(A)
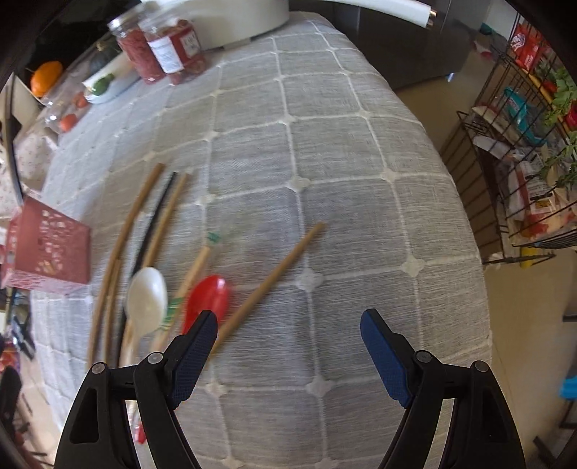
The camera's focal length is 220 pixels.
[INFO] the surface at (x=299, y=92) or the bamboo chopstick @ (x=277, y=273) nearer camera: bamboo chopstick @ (x=277, y=273)
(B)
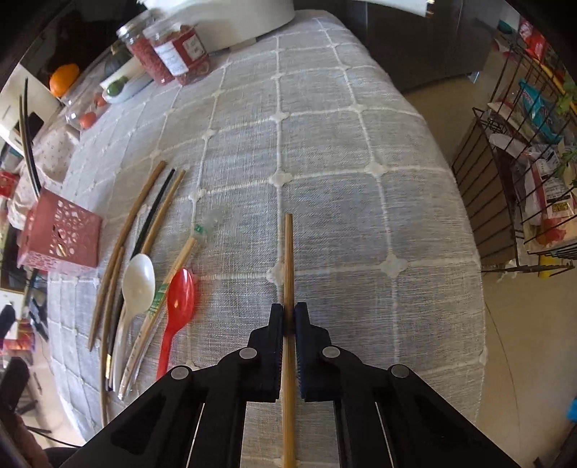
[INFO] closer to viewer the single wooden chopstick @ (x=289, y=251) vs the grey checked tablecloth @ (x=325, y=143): single wooden chopstick
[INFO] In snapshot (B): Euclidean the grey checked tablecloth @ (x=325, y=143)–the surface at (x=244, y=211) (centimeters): 8.1
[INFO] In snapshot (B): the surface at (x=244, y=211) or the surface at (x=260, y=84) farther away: surface at (x=260, y=84)
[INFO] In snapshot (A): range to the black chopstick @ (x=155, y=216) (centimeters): 16.1
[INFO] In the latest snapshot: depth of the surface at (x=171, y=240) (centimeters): 16.6
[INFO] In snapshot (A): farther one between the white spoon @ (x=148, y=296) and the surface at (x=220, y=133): surface at (x=220, y=133)
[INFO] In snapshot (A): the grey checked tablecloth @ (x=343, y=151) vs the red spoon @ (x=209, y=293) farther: grey checked tablecloth
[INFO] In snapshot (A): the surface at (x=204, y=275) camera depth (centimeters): 14.6
